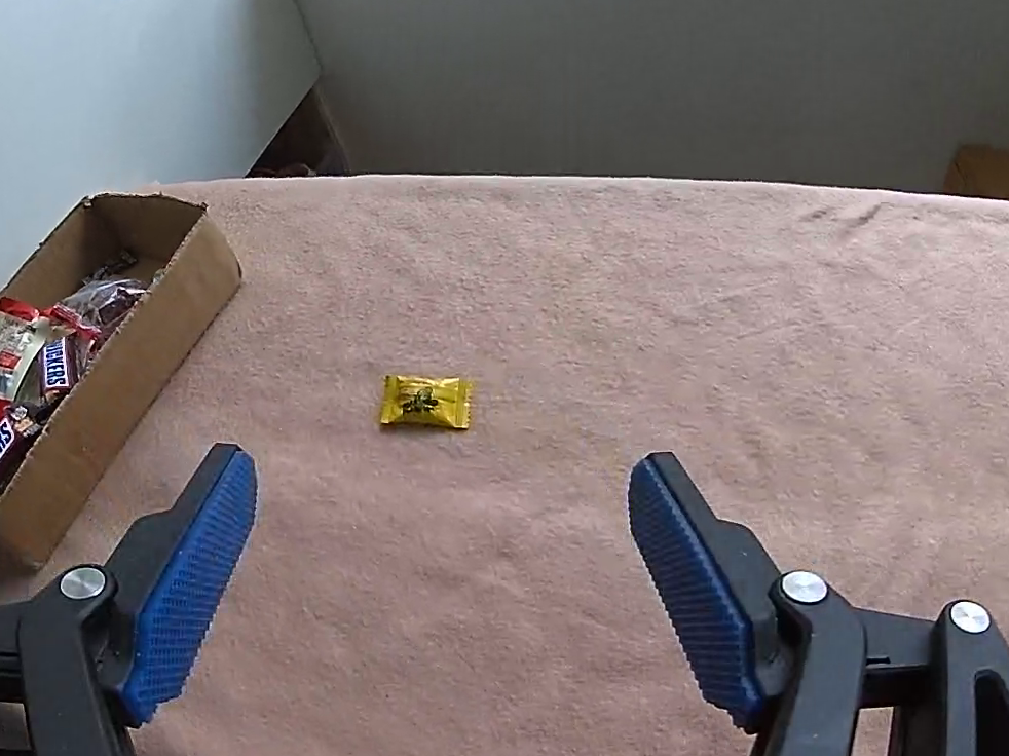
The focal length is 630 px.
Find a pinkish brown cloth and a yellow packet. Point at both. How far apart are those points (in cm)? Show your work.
Pinkish brown cloth: pixel (442, 693), depth: about 22.4 cm
Yellow packet: pixel (436, 402), depth: about 31.9 cm
Gap in the image plane: about 11.0 cm
Depth gap = 31.9 - 22.4 = 9.5 cm
Distance = sqrt(gap in the image plane^2 + depth gap^2) = sqrt(11.0^2 + 9.5^2) = 14.5 cm
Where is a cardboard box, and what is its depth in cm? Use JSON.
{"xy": [139, 360], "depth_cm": 35.3}
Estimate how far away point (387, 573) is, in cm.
26.7
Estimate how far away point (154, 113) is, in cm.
62.3
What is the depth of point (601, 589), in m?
0.24
